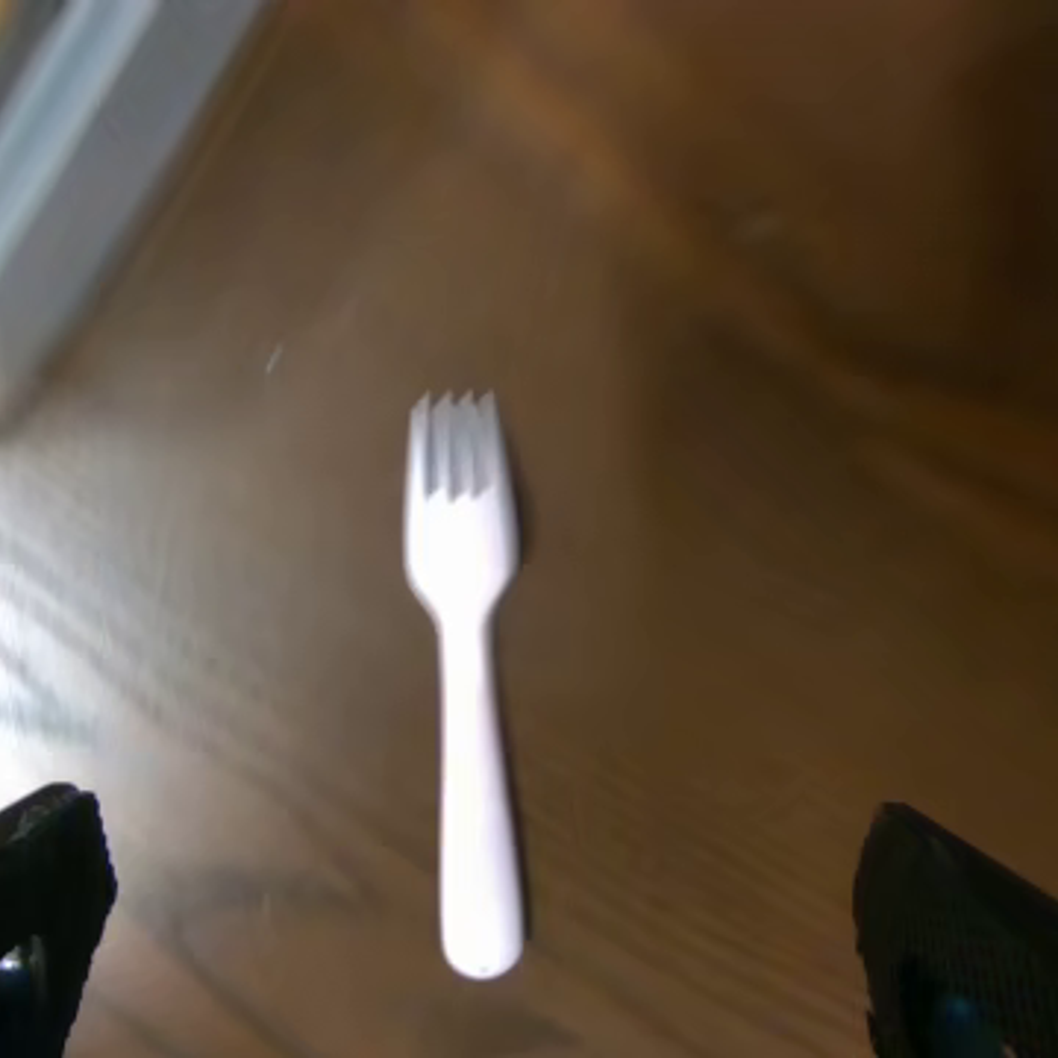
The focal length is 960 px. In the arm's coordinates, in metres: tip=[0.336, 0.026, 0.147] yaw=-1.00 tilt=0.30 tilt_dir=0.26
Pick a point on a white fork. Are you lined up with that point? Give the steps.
White fork: at (459, 504)
Going straight down, the gripper lands at: (414, 582)
Gap right in the picture ≈ 0.012 m
Gap up in the picture ≈ 0.020 m
Picture right, in the arm's axes = (cos(yaw), sin(yaw)) = (cos(-1.00), sin(-1.00)) = (0.540, -0.841)
Picture up, in the arm's axes = (-sin(yaw), cos(yaw)) = (0.841, 0.540)
Move = gap right · picture right + gap up · picture up = 0.012 · (0.540, -0.841) + 0.020 · (0.841, 0.540) = (0.023, 0.001) m
New position = tip + move = (0.336, 0.026) + (0.023, 0.001) = (0.359, 0.027) m
Length of the move = √(0.023² + 0.001²) = 0.023 m
Lined up (within 0.02 m)? 0.023 ≥ 0.02, so no
